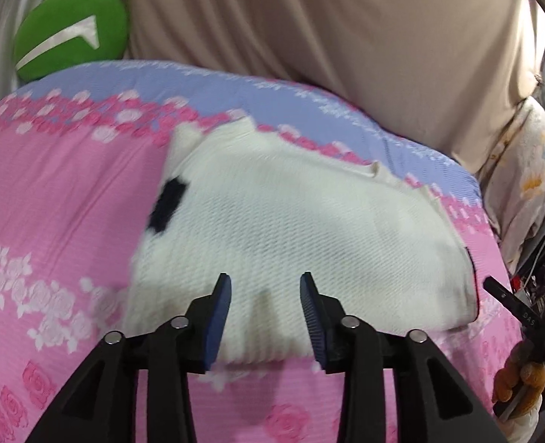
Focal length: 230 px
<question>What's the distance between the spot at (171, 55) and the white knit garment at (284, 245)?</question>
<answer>About 23.2 inches.</answer>
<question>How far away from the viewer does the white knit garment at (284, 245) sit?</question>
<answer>About 7.3 inches.</answer>
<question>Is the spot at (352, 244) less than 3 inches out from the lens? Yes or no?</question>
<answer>No.</answer>
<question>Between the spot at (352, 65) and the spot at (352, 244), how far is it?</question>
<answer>About 18.6 inches.</answer>
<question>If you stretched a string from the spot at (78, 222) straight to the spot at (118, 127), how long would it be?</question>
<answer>About 6.2 inches.</answer>
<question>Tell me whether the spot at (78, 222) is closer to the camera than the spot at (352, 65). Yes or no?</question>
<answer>Yes.</answer>
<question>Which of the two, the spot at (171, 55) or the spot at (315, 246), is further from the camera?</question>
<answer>The spot at (171, 55).</answer>
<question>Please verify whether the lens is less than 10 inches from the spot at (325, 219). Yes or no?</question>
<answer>Yes.</answer>
